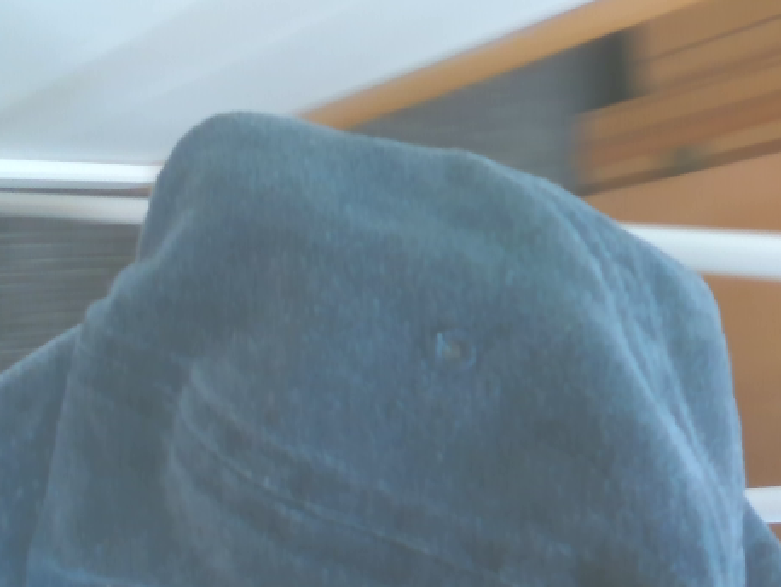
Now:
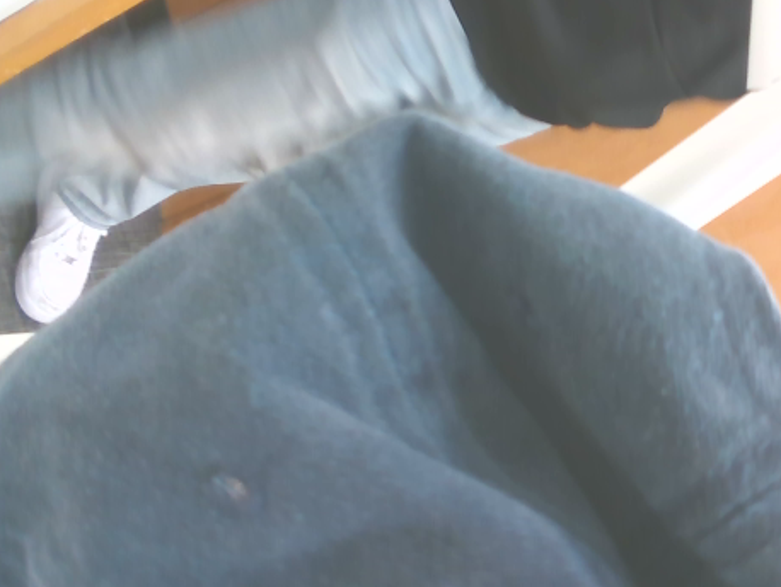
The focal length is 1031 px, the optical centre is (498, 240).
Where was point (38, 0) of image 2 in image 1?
out of view
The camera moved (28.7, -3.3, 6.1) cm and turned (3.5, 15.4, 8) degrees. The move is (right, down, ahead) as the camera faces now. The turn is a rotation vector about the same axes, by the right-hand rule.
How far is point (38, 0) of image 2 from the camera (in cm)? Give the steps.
Same point in image 1: out of view, so can't triangulate
Estimated depth ≈ 66.1 cm
